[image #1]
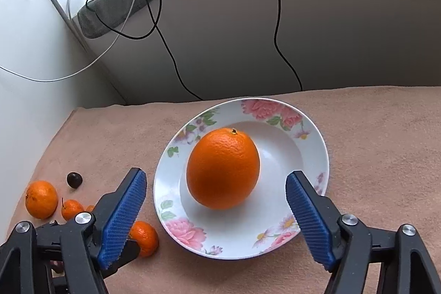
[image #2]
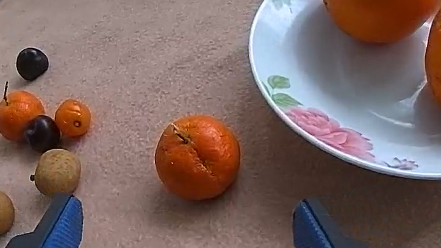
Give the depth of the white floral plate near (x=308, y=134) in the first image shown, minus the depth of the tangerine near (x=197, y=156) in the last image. 4.3 centimeters
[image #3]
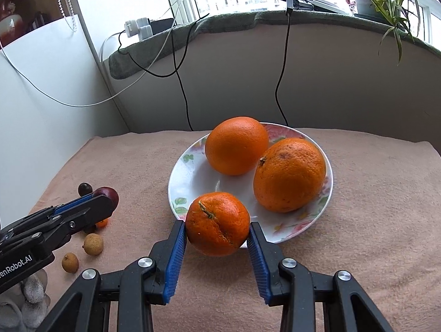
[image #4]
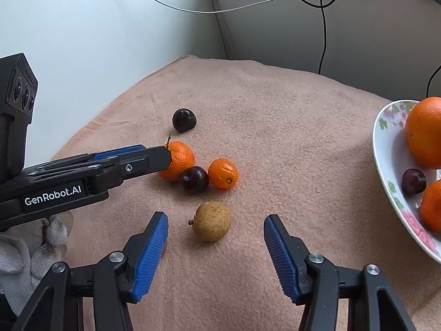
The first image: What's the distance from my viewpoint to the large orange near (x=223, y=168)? 17.7 centimeters
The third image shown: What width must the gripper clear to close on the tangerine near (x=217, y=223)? 3.8 centimeters
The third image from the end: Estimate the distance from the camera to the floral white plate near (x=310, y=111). 17.0 centimeters
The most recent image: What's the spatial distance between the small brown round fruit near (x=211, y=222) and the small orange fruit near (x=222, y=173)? 4.3 centimeters
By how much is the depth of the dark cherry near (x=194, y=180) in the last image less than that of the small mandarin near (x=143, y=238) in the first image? 3.1 centimeters
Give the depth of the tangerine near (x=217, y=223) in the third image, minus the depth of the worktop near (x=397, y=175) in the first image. -6.2 centimeters
